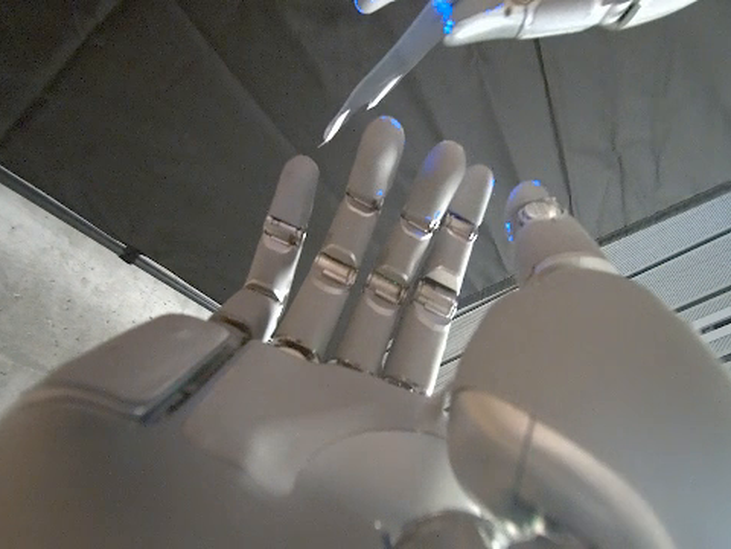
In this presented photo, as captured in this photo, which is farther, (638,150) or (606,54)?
(638,150)

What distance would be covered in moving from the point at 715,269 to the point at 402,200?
4.337 ft

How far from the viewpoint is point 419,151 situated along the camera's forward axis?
56.3 centimetres

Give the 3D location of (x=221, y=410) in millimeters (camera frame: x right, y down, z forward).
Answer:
(-26, 23, 62)

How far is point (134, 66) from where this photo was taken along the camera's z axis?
456 mm

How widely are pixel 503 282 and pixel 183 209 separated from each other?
68.8 centimetres

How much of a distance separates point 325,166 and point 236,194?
15.8cm

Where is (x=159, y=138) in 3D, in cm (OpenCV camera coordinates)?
(-30.2, -18.4, 51.8)

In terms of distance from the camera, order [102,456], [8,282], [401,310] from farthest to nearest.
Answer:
[8,282], [401,310], [102,456]

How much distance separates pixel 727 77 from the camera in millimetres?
526

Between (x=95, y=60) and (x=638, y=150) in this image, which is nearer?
(x=95, y=60)

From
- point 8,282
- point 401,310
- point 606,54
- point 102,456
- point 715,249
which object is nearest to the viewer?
point 102,456

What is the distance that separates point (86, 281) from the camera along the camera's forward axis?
0.654m

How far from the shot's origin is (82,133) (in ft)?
1.661

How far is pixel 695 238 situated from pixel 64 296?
6.259ft

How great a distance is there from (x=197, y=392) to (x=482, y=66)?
0.557m

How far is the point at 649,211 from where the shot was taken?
0.692 metres

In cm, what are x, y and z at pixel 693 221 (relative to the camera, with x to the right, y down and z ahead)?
(129.0, -19.0, 128.0)

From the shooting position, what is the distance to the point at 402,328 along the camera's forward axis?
11.6cm

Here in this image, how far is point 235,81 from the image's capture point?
476 millimetres

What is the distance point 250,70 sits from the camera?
1.537ft

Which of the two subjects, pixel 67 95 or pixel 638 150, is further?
pixel 638 150

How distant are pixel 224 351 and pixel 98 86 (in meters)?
0.561
